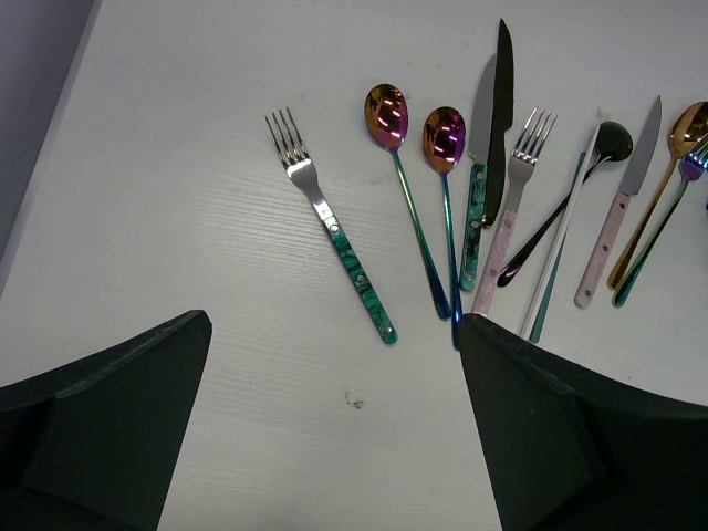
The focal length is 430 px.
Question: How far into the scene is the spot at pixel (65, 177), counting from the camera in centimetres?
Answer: 34.5cm

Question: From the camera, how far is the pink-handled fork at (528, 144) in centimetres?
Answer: 39.3cm

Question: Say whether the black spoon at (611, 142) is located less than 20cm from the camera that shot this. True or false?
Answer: false

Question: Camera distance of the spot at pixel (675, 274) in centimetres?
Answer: 38.5cm

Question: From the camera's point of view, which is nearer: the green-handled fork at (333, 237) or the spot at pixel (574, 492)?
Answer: the spot at pixel (574, 492)

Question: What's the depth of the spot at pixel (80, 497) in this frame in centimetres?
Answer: 8.0cm

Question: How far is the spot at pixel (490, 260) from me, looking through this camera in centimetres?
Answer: 36.8cm

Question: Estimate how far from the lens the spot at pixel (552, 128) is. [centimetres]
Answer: 40.0cm

